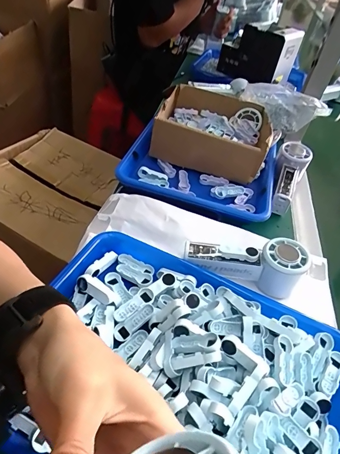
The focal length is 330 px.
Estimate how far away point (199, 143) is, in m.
0.59
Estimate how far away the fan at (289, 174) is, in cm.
58.0
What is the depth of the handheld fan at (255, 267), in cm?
42.4
